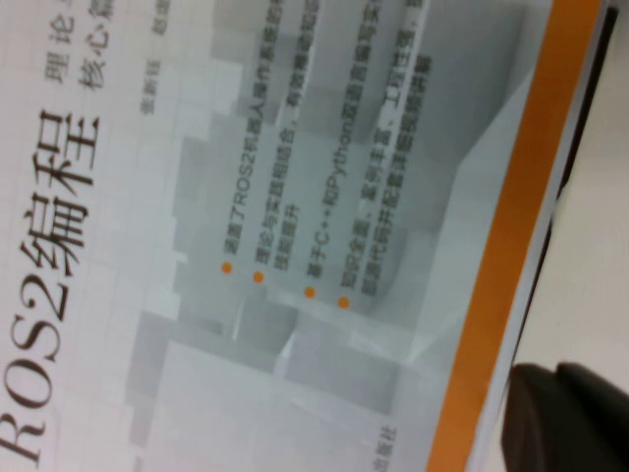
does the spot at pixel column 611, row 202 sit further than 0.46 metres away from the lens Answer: No.
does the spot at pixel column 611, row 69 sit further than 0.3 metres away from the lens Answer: No.
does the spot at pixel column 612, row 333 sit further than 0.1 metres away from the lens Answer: Yes.
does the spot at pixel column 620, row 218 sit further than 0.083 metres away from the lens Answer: Yes.
